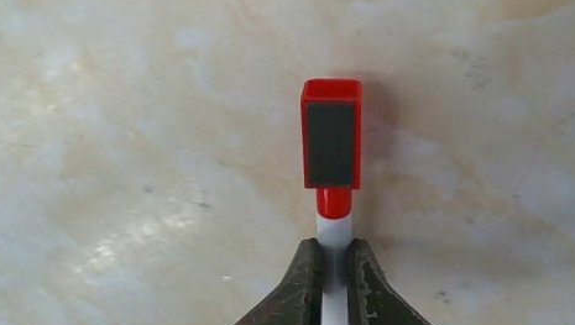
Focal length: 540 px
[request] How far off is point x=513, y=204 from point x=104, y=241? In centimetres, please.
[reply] 12.9 centimetres
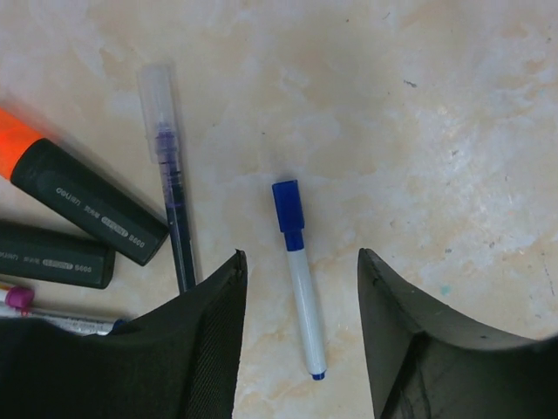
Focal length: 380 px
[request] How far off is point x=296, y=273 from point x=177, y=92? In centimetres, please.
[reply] 10.6 centimetres
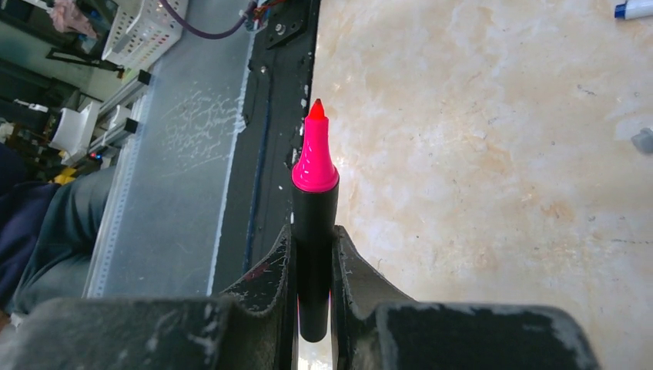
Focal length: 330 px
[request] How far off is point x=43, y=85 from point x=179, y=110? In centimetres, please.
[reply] 504.3 centimetres
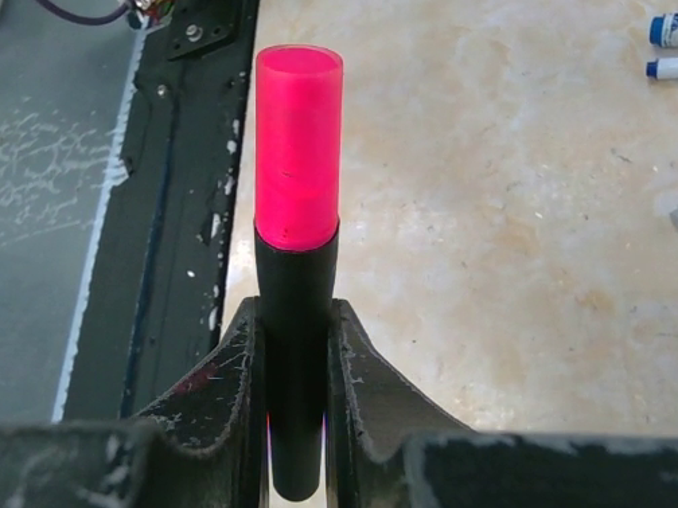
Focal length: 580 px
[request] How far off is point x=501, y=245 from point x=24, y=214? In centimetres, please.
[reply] 40.4 centimetres
